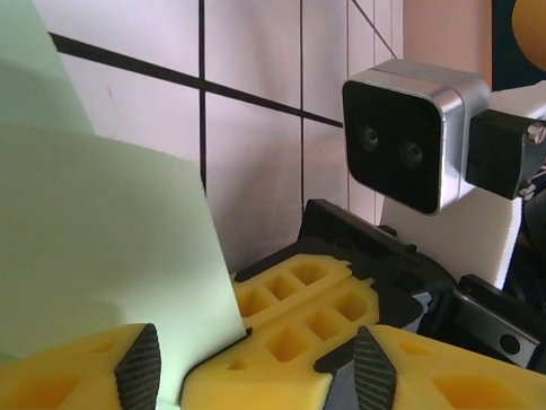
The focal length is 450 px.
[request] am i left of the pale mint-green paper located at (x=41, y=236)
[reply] Nope
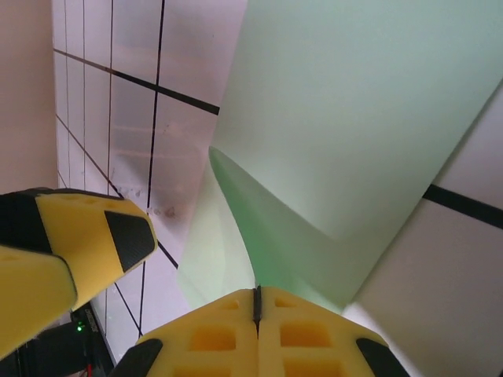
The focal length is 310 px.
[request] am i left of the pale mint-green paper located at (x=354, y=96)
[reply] Yep
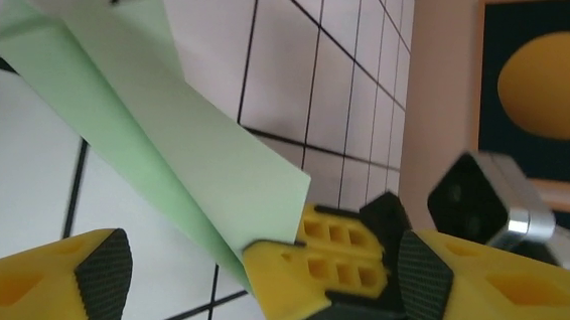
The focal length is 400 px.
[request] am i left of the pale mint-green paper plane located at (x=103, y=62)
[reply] Nope
